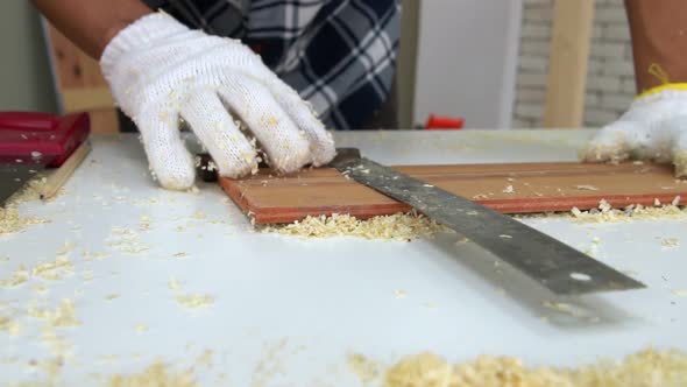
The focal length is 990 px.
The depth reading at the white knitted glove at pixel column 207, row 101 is 70.1 centimeters.
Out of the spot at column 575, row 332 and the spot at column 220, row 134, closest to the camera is the spot at column 575, row 332.
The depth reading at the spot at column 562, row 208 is 64.3 centimeters.
